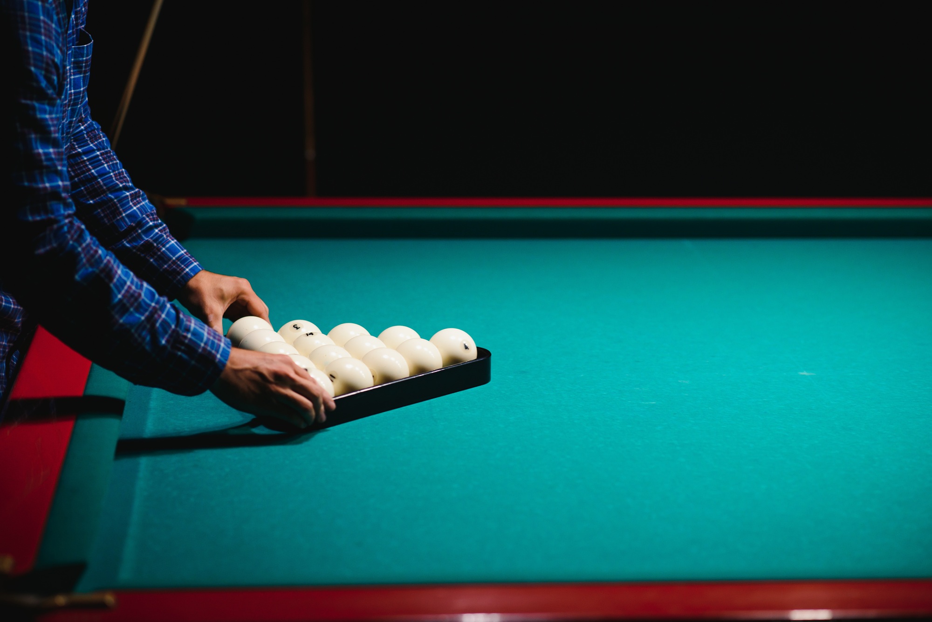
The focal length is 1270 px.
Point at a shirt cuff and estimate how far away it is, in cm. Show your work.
Pixel: (197, 356)
Endpoints: (195, 394), (199, 320)
Size in the image = sqrt((199 - 195)**2 + (394 - 320)**2) = 74 px
Actual size ~ 10.5 cm
Distance = focal length * actual size / size in the image = 1270 * 10.5 / 74 = 180.2 cm
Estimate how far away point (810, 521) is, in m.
1.669
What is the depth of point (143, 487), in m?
1.706
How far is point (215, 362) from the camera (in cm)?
181.2
